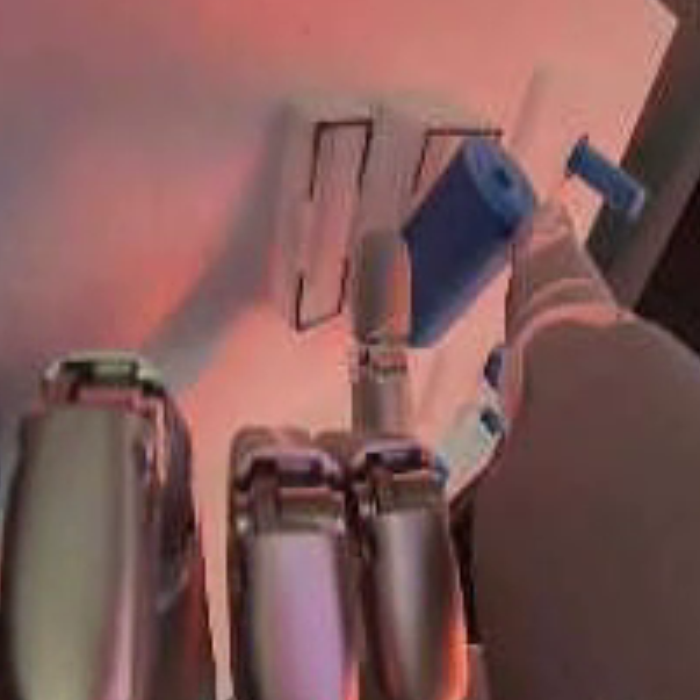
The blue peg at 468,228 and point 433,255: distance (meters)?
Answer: 0.014 m
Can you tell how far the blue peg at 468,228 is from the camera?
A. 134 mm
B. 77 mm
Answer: A
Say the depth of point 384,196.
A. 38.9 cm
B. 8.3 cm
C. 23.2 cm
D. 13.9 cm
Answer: D
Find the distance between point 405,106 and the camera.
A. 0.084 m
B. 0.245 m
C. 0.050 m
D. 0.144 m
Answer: D
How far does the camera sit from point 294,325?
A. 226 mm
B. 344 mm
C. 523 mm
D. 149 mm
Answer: D
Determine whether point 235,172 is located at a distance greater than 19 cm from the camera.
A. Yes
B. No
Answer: B
